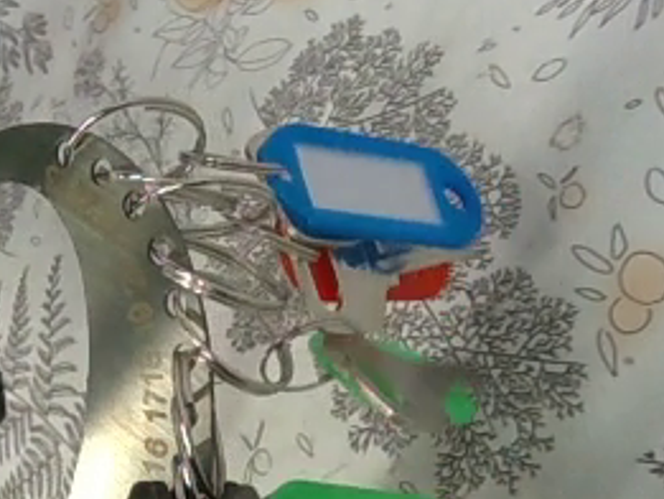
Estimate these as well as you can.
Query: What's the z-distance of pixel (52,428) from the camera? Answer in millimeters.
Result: The camera is 315 mm from pixel (52,428).
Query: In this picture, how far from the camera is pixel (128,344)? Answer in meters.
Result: Its depth is about 0.150 m.
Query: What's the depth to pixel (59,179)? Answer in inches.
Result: Depth: 6.4 in.
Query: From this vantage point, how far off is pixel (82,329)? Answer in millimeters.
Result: That's 316 mm.
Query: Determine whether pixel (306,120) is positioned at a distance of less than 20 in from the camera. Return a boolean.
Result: True
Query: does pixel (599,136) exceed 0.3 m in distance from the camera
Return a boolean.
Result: False
